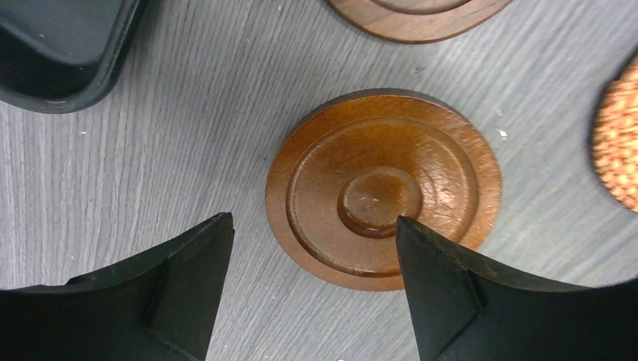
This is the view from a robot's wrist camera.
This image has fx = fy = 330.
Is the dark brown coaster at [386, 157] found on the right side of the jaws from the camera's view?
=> Yes.
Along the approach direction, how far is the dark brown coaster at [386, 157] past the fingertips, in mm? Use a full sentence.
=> The gripper's remaining advance to be level with the dark brown coaster at [386, 157] is 20 mm.
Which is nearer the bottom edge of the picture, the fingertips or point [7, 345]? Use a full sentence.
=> Point [7, 345] is closer to the bottom edge than the fingertips.
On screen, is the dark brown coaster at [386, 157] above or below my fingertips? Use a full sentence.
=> In the image, the dark brown coaster at [386, 157] is above the fingertips.
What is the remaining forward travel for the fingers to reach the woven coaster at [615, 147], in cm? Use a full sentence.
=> The axial distance from the jaws to the woven coaster at [615, 147] is 1.8 cm.
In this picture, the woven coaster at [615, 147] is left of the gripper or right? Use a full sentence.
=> Measured against the claw, the woven coaster at [615, 147] lies right.
